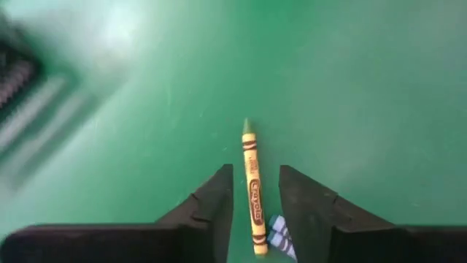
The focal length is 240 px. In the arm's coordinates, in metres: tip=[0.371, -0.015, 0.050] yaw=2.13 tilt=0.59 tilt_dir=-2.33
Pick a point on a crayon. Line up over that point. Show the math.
Crayon: pixel (249, 138)
Going straight down, the gripper lands at: (264, 178)
Gap right in the image: about -0.009 m
Gap up in the image: about 0.027 m
Image right, in the arm's axes = (cos(yaw), sin(yaw)) = (cos(2.13), sin(2.13)) = (-0.531, 0.848)
Image up, in the arm's axes = (-sin(yaw), cos(yaw)) = (-0.848, -0.531)
Move = gap right * image right + gap up * image up = -0.009 * (-0.531, 0.848) + 0.027 * (-0.848, -0.531) = (-0.018, -0.022) m
Target = tip + move = (0.371, -0.015) + (-0.018, -0.022) = (0.353, -0.037) m
Distance to move = sqrt((-0.018)^2 + (-0.022)^2) = 0.028 m
Lined up already (within 0.02 m)? 0.028 >= 0.02, so no
